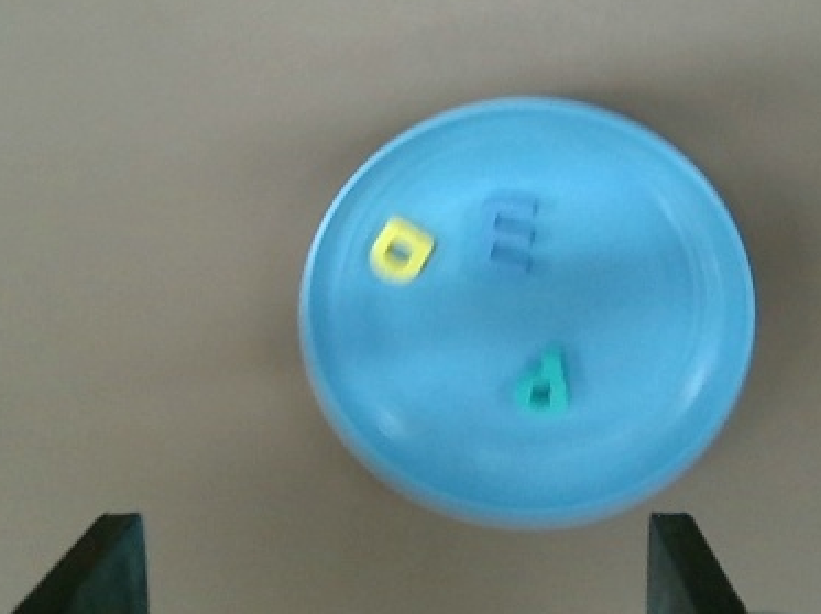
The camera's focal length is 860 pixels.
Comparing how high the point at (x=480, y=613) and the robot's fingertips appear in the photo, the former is lower.
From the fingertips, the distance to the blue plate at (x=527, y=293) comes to 23.2 centimeters.
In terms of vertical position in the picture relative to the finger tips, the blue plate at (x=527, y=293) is further up.
